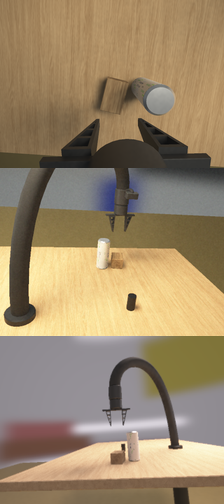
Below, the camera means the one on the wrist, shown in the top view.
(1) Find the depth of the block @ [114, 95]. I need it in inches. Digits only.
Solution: 11.2
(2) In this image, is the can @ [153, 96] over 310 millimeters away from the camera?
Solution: nope
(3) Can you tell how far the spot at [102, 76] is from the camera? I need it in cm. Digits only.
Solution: 32.5
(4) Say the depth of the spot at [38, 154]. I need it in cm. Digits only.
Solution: 35.8
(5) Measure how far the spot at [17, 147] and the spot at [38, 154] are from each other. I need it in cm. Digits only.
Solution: 6.3
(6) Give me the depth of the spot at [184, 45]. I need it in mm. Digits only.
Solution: 314
